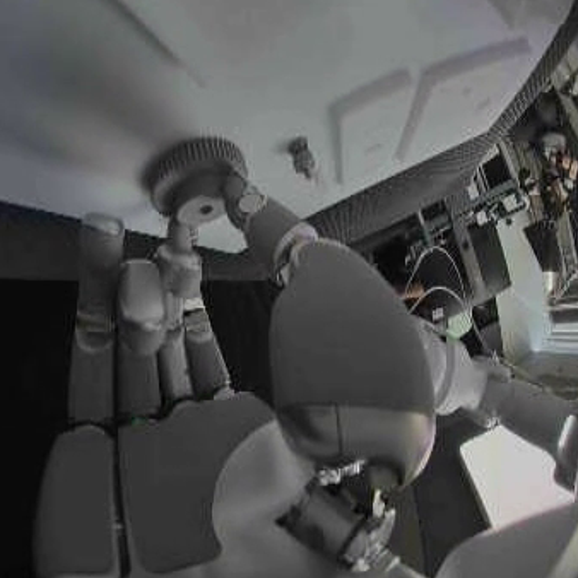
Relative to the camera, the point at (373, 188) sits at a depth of 29 centimetres.
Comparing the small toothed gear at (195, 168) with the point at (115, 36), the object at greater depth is the small toothed gear at (195, 168).
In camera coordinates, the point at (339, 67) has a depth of 9 centimetres.
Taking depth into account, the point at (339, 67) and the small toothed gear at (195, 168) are 8 centimetres apart.
